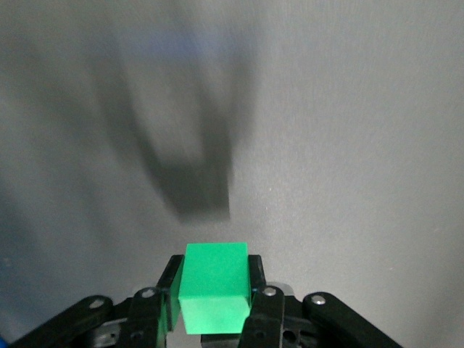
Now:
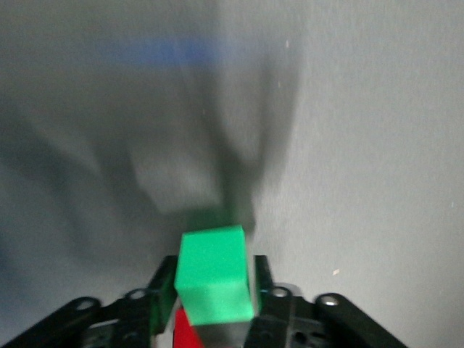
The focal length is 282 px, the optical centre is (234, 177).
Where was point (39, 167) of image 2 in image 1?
[120, 253]
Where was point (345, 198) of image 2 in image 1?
[313, 267]
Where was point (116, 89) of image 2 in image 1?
[171, 214]
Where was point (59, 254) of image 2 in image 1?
hidden
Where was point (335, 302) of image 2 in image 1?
on the gripper
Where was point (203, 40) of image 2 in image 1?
[221, 191]
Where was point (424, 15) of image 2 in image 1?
[346, 177]
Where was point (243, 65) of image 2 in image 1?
[244, 202]
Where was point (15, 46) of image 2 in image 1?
[118, 197]
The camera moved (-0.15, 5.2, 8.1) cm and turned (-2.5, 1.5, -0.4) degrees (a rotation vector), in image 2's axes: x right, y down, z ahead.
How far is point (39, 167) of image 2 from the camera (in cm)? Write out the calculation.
Same point in image 1: (120, 253)
Lens distortion: small
Corrected for the turn = (120, 253) rotated by (2.5, -1.5, 0.4) degrees = (112, 240)
Disparity in x = 112 − 39 = 73 px
Pixels from centre = 112 − 234 = -122 px
Depth = (focal length × move right − pixels from centre × move ahead) / disparity = (282 × (-0.15) − (-122) × 8.1) / 73 = (-42.3 − (-988.2)) / 73 = 945.9 / 73 = 13.0 cm
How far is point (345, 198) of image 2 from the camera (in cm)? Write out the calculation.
Same point in image 1: (313, 267)
Lens distortion: small
Corrected for the turn = (313, 267) rotated by (2.5, -1.5, 0.4) degrees = (304, 254)
Disparity in y = 254 − 198 = 56 px
Pixels from centre = 254 − 177 = 77 px
Depth = (focal length × move down − pixels from centre × move ahead) / disparity = (282 × 5.2 − 77 × 8.1) / 56 = (1466.4 − 623.7) / 56 = 842.7 / 56 = 15.0 cm
